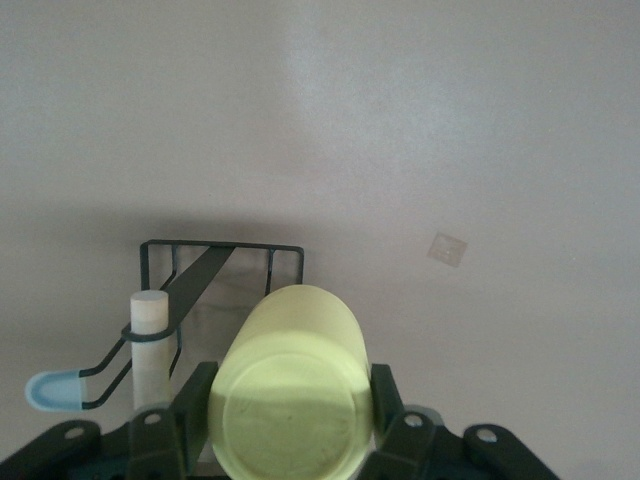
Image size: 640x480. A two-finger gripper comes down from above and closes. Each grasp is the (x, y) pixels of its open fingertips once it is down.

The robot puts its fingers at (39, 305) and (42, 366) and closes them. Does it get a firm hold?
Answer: No

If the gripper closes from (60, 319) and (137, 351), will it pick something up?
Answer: No

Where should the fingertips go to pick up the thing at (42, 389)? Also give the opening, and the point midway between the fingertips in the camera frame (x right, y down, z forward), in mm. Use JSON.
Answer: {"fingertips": [[88, 399], [92, 327]], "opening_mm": 48, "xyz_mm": [-142, 75, 236]}

